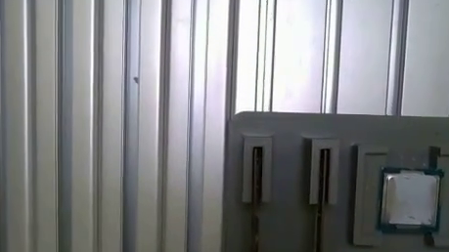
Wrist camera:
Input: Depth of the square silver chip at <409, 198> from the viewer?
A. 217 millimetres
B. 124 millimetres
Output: A
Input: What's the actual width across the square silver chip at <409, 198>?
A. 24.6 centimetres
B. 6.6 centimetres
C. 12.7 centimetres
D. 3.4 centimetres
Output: D
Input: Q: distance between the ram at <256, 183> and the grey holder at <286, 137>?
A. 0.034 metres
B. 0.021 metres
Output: A
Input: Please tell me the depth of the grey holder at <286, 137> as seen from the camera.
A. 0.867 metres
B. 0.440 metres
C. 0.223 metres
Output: C
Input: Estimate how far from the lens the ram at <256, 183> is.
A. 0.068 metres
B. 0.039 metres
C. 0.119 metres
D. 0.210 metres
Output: D
